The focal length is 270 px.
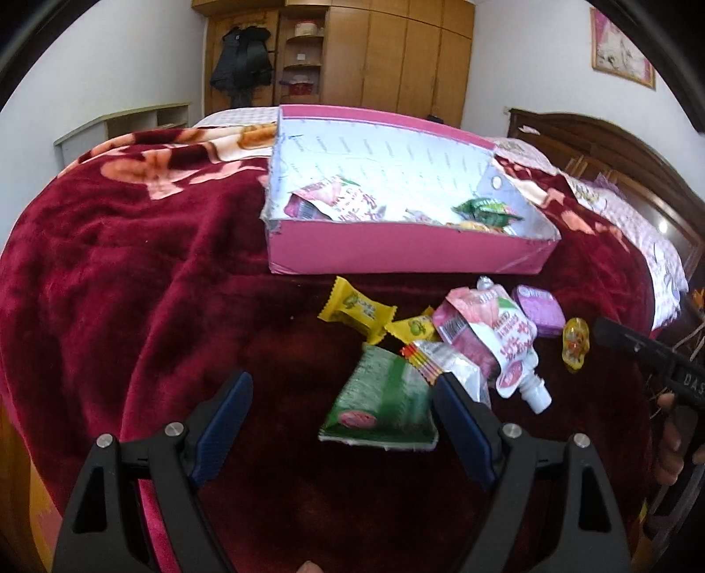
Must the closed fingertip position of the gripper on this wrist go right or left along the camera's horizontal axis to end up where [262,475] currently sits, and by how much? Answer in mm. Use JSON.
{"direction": "left", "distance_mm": 36}

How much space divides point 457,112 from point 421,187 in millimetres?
3124

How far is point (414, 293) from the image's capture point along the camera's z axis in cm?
20.5

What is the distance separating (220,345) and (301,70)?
336.4 centimetres

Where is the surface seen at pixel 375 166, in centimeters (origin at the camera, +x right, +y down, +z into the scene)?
(4.2, -16.3, 29.5)

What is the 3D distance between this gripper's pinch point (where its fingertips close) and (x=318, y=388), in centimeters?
2.4

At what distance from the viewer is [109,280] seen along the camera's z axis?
14.2cm

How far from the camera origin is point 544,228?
0.22 metres

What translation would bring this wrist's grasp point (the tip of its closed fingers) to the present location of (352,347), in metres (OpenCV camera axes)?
(0.008, -0.005, 0.039)

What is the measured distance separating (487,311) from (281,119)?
0.859 ft

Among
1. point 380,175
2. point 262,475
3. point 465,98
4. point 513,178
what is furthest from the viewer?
point 465,98

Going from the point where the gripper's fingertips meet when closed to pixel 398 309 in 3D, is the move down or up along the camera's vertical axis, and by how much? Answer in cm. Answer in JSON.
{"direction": "up", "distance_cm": 2.9}

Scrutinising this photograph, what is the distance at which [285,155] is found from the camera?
10.48 inches

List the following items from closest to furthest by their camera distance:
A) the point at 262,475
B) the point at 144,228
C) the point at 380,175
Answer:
1. the point at 262,475
2. the point at 144,228
3. the point at 380,175

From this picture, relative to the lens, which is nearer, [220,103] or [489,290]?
[489,290]

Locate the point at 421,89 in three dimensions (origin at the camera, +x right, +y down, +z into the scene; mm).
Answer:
(873, -2299, 2164)

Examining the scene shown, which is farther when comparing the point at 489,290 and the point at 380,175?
the point at 380,175

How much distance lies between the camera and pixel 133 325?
0.458 ft

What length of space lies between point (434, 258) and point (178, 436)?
0.19 m

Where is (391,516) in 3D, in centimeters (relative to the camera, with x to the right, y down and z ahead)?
(2.4, 10.2, 9.6)

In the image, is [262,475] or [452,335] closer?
[262,475]

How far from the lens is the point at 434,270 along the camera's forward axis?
206 millimetres

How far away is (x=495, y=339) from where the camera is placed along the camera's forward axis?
0.480 feet

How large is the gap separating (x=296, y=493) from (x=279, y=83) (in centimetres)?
350.7

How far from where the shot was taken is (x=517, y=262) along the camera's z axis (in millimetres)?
213

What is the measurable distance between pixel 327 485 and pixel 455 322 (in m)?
0.12

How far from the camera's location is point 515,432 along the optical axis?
0.06 metres
